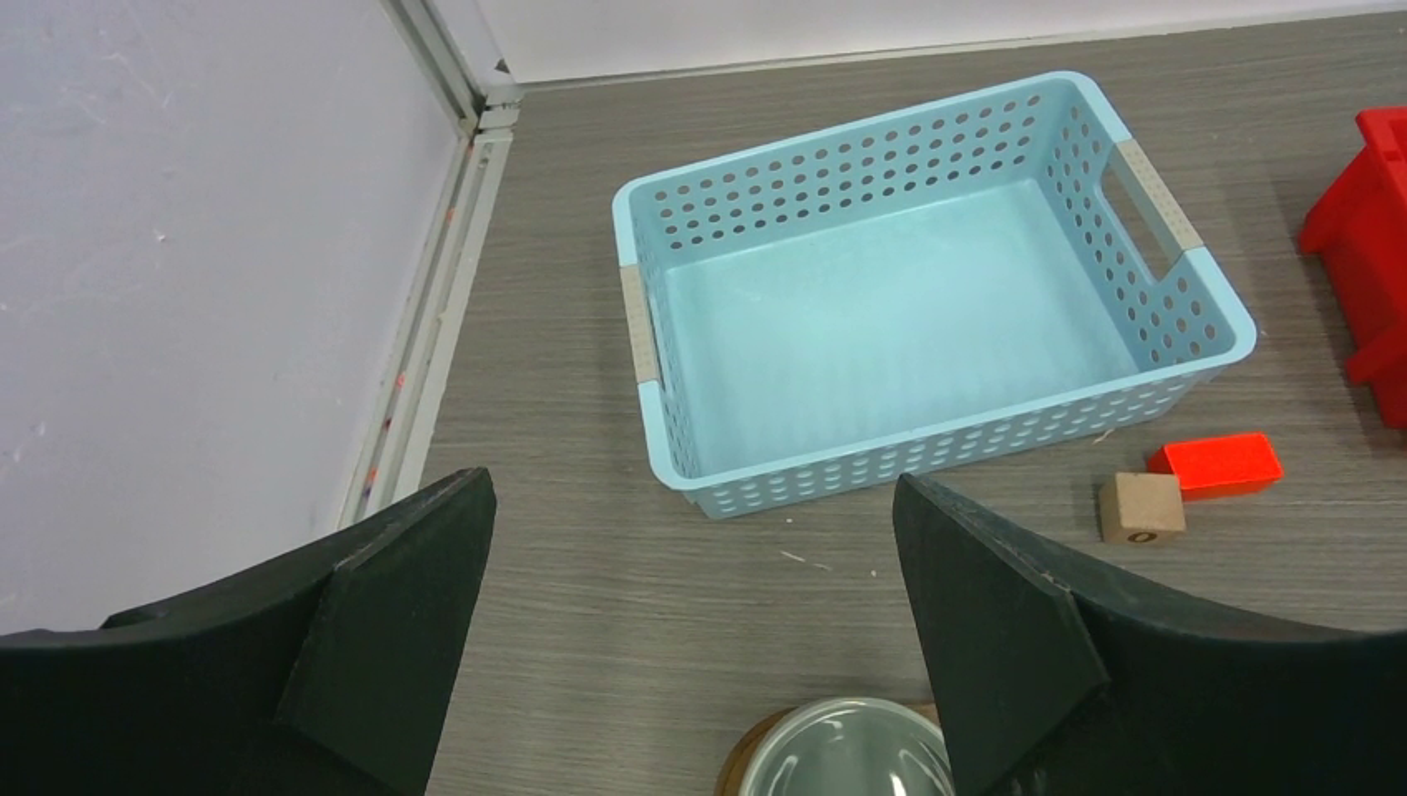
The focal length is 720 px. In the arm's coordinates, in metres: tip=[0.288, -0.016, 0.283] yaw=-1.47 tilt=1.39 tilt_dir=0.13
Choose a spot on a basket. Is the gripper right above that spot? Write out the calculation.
Basket: at (929, 317)
Where the gripper would land: (777, 682)
Offset right in the picture ~ 0.109 m
Offset up in the picture ~ 0.215 m
Picture right, in the arm's axes = (cos(yaw), sin(yaw)) = (cos(-1.47), sin(-1.47)) = (0.101, -0.995)
Picture up, in the arm's axes = (-sin(yaw), cos(yaw)) = (0.995, 0.101)
Move = offset right * picture right + offset up * picture up = 0.109 * (0.101, -0.995) + 0.215 * (0.995, 0.101) = (0.225, -0.087) m
Target = tip + move = (0.288, -0.016) + (0.225, -0.087) = (0.513, -0.103) m
Distance to move = sqrt(0.225**2 + (-0.087)**2) = 0.241 m
Lined up (within 0.02 m)? 0.241 >= 0.02, so no
